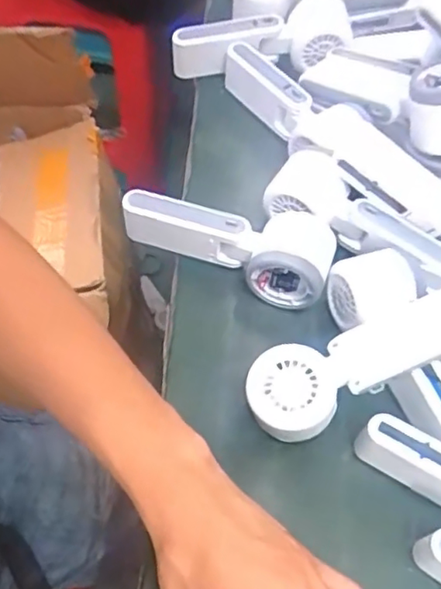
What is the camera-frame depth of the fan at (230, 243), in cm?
45.8
